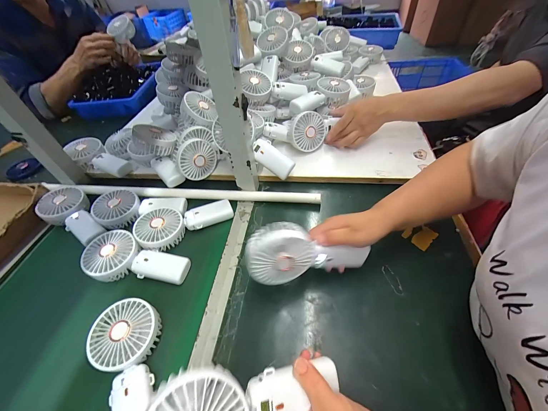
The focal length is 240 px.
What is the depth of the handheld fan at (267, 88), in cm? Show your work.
Endpoints: (240, 71), (306, 93)
True size ≈ 17.5 cm
Apparent size = √((306 − 240)² + (93 − 71)²) = 70 px
Depth = focal length × true size / apparent size = 240 × 17.5 / 70 = 60.0 cm
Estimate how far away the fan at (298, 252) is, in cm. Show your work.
Endpoints: (248, 274), (370, 247)
True size ≈ 18.1 cm
Apparent size = √((370 − 248)² + (274 − 247)²) = 125 px
Depth = focal length × true size / apparent size = 240 × 18.1 / 125 = 34.8 cm
